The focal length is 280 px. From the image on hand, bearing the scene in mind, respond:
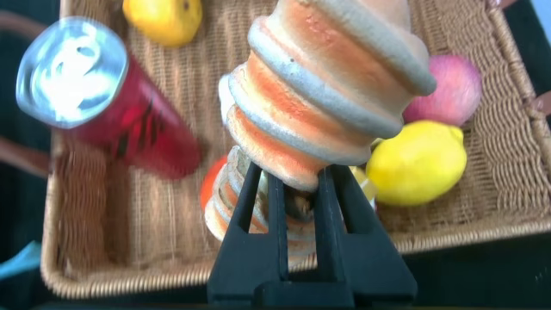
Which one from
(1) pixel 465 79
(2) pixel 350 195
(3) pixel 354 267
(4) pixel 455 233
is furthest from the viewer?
(1) pixel 465 79

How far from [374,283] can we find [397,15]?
0.07 m

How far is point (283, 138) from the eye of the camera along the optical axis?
0.09m

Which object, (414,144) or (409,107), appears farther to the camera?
(409,107)

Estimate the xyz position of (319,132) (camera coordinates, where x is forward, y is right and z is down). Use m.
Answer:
(0.088, 0.014, -0.008)

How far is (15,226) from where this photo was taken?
26.0 centimetres

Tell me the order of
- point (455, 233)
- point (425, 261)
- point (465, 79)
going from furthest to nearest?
1. point (425, 261)
2. point (465, 79)
3. point (455, 233)

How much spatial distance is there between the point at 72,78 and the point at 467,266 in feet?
1.11

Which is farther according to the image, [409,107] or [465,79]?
[409,107]

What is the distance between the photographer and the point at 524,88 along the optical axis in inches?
9.53

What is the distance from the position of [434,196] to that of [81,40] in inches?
10.14

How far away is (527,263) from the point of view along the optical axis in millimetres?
261

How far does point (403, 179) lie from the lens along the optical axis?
0.740 ft

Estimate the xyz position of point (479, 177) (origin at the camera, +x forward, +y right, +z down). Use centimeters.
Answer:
(28.2, 21.0, 2.0)

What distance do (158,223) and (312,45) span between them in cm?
23.9

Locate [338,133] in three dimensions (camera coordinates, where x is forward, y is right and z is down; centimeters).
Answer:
(8.9, 2.1, -0.8)

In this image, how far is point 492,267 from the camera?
0.26 metres

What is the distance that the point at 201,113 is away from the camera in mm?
293

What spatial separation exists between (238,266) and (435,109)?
237 mm

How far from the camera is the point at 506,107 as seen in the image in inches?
10.14

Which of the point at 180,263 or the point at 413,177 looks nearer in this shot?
the point at 413,177

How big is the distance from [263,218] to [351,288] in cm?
4.8

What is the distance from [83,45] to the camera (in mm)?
131
